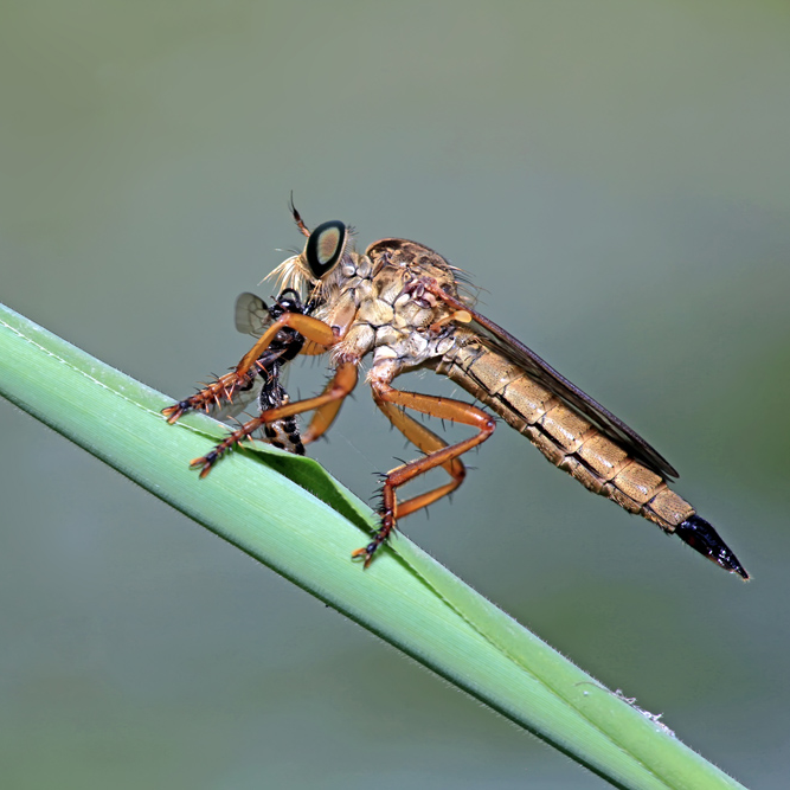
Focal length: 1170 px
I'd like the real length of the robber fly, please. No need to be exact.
26 millimeters
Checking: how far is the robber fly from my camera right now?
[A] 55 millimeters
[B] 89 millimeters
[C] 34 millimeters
A
